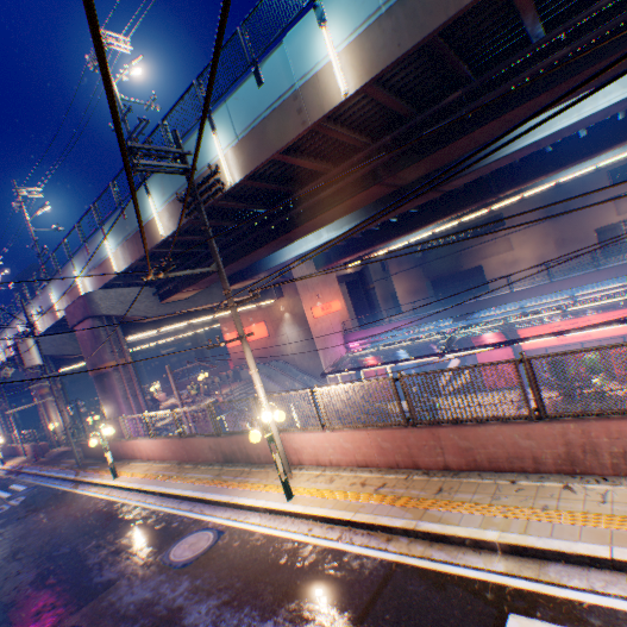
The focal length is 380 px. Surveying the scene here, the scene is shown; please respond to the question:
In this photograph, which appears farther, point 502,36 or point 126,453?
point 126,453

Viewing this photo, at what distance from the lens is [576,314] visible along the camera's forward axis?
1024 inches

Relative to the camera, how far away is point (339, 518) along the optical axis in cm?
770

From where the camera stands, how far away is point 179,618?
6377 mm

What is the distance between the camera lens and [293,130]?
459 inches

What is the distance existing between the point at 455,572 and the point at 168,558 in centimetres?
643

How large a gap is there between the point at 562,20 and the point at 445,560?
12.9 meters

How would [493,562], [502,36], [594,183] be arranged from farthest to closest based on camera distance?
[594,183] > [502,36] > [493,562]

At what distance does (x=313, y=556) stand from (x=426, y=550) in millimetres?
2121

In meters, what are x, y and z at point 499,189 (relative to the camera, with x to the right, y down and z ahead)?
(12.41, -8.26, 26.75)

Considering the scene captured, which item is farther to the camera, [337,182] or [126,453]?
[126,453]

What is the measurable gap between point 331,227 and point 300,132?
1052cm

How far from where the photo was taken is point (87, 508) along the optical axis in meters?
13.7

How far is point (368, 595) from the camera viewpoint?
571 centimetres

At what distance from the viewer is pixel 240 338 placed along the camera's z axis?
10.2m

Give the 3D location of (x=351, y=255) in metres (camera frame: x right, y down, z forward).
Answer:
(3.28, -5.12, 34.40)

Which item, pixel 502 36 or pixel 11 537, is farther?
pixel 11 537

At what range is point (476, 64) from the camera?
11.3 m

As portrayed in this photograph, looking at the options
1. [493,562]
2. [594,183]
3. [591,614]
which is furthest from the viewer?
[594,183]

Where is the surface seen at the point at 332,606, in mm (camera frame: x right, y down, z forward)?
(282, 4523, 5690)

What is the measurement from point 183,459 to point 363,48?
1513 cm

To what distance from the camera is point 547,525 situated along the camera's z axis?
583 centimetres

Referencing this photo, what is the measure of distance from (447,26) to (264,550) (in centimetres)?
1264
